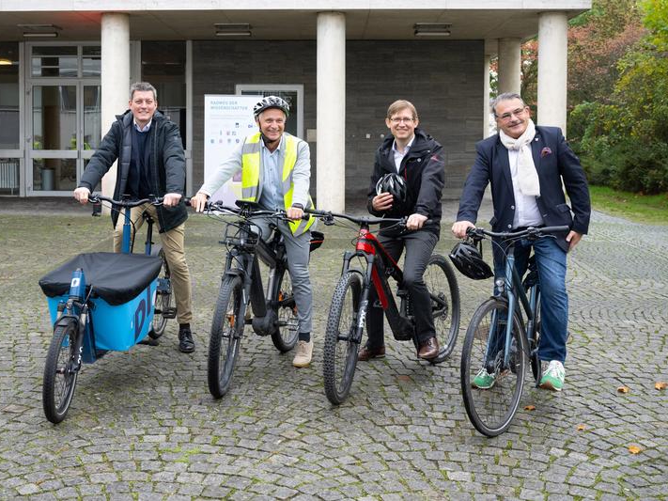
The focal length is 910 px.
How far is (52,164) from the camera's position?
2167cm

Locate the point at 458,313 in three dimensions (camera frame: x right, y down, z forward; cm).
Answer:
(91, 46, 671)

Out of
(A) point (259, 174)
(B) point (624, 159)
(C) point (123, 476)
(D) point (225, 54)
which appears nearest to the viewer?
(C) point (123, 476)

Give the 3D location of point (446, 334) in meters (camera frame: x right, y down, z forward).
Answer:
(0.82, 0.61, 6.67)

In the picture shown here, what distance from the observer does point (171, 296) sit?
7127 mm

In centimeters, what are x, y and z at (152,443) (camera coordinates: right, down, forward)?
(-92, 98, 463)

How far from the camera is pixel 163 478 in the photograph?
4152 mm

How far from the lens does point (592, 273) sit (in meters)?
10.8

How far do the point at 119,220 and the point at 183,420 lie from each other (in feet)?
6.41

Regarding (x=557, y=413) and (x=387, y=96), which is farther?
(x=387, y=96)

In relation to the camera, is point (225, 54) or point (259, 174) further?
point (225, 54)

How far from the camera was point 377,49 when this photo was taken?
21.3 m

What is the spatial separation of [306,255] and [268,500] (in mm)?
2454

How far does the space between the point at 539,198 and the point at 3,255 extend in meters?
8.19

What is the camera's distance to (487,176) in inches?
219

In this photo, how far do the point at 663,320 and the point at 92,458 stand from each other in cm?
549

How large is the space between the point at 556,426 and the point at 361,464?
128cm

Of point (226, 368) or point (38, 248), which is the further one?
point (38, 248)

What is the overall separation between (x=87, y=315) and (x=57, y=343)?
1.44 ft

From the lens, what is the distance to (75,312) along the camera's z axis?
16.6ft

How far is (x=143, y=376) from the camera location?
590 cm

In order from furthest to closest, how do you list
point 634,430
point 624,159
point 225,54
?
1. point 624,159
2. point 225,54
3. point 634,430

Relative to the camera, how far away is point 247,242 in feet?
18.5
